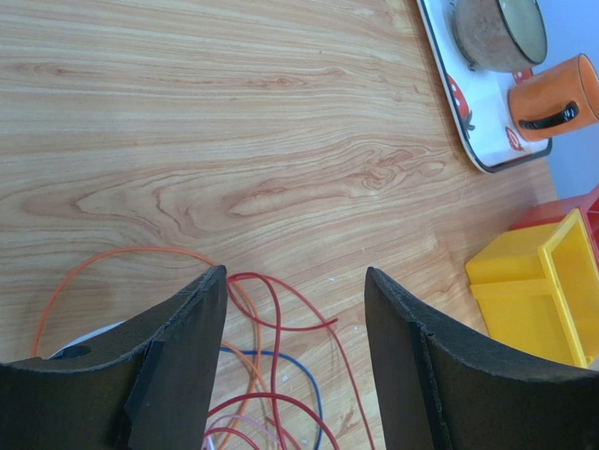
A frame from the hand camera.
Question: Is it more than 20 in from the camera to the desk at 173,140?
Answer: no

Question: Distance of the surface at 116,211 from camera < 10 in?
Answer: yes

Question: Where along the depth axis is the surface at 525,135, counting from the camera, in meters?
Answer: 0.541 m

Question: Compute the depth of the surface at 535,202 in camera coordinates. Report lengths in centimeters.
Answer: 54.0 cm

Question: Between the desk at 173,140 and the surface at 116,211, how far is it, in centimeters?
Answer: 5.3 cm

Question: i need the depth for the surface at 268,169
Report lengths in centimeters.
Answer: 26.9 cm

